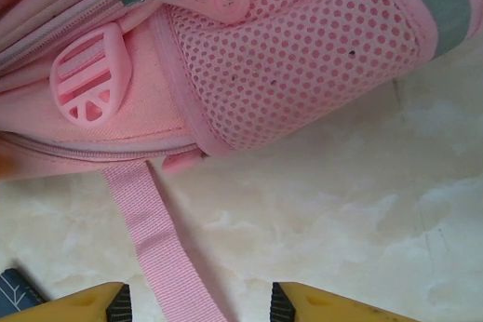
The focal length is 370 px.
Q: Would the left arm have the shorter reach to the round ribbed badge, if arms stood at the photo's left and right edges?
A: Yes
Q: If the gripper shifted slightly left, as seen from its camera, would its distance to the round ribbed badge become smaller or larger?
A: Smaller
